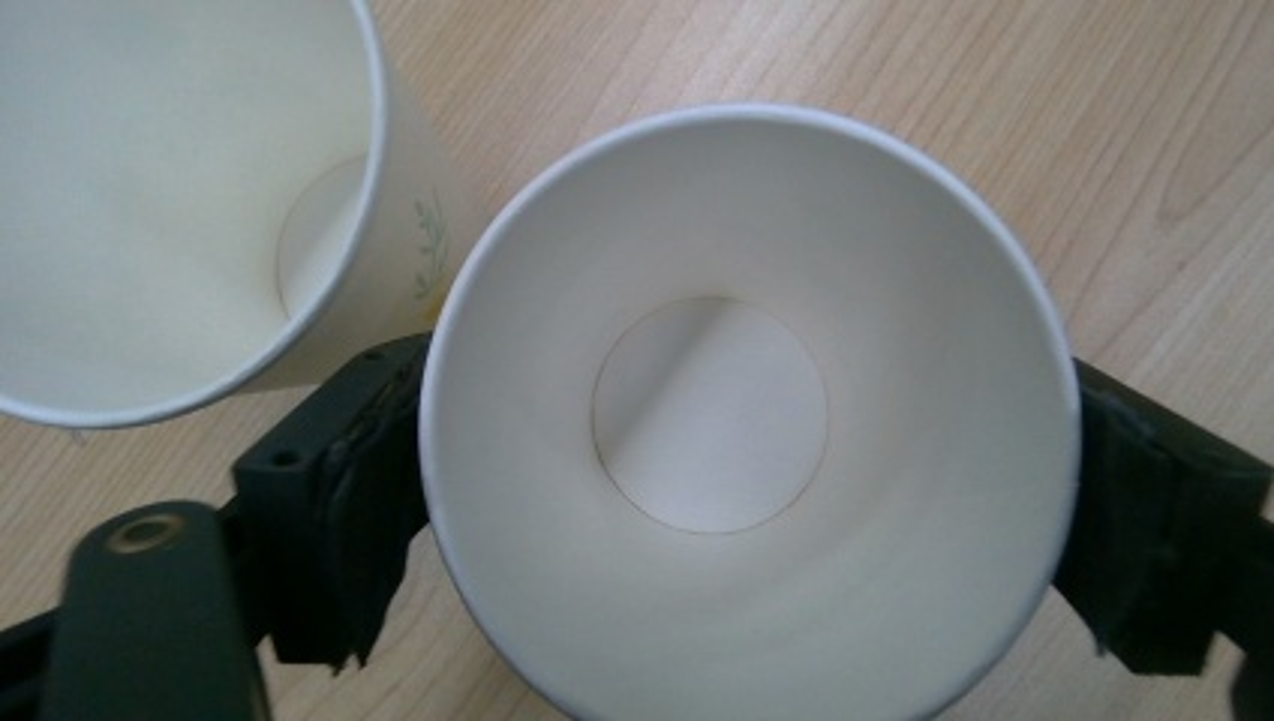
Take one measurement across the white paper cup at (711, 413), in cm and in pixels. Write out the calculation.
Physical size ≈ 7.2 cm
Opposite edges: (422, 413), (1077, 413)
Size in the image = 1077 - 422 = 655 px
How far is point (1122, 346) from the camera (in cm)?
14.4
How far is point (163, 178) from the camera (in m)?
0.119
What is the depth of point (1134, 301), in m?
0.144
